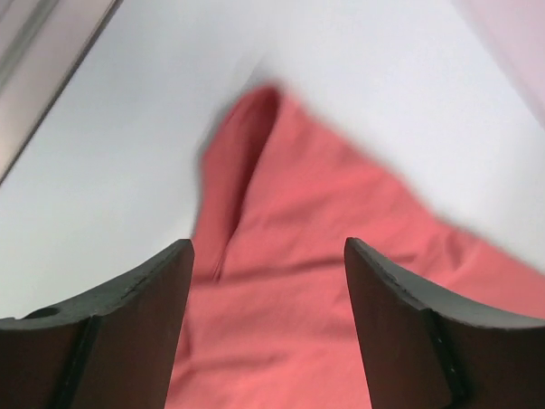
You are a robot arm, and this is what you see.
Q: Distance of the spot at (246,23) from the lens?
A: Somewhere near 22.7 centimeters.
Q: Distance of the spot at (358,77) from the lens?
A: Somewhere near 26.7 centimeters.
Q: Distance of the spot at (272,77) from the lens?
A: Somewhere near 23.9 centimeters.
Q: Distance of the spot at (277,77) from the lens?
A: Somewhere near 24.0 centimeters.
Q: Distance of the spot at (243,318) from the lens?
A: Somewhere near 24.8 centimeters.
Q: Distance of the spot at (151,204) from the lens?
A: Somewhere near 21.9 centimeters.
